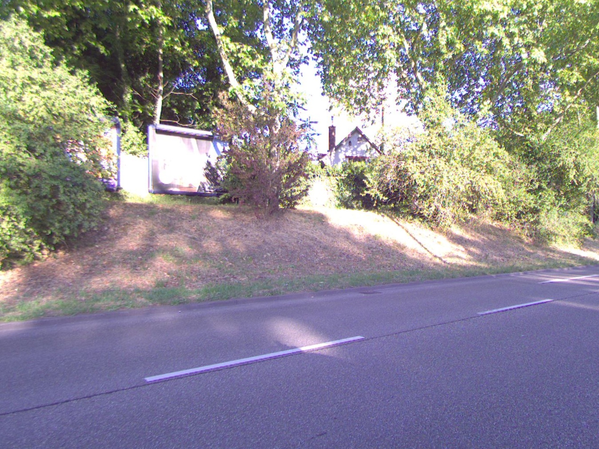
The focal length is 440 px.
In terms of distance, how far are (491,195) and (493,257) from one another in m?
2.59

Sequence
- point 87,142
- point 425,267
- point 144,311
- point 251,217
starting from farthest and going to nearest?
point 251,217
point 425,267
point 87,142
point 144,311

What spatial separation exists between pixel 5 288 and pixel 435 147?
1574 centimetres

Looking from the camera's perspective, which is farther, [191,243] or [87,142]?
[191,243]

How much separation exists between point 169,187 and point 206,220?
18.8ft

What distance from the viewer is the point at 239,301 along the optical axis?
367 inches

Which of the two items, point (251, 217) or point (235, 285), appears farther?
point (251, 217)

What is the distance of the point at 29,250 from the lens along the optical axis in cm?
1095

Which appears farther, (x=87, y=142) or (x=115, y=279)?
(x=87, y=142)

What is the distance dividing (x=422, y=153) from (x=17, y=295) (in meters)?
15.4

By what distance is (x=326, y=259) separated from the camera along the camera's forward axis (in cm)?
1440

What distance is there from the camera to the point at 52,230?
1020 centimetres

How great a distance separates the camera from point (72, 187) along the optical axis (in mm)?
10336

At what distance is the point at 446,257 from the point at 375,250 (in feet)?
10.5

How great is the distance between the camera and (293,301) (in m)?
9.37

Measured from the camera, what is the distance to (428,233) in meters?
19.9

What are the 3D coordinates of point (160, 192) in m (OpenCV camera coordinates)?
(-6.03, -1.33, 19.98)

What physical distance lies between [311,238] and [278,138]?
3.56 metres

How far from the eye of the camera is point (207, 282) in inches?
425

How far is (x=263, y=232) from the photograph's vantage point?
50.0 ft

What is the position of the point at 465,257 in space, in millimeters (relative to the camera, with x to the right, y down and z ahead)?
(6936, 1329, 17737)

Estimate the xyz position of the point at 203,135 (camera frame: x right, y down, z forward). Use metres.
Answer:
(-4.39, -3.97, 20.94)

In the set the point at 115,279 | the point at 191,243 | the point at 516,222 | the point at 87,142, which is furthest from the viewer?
the point at 516,222
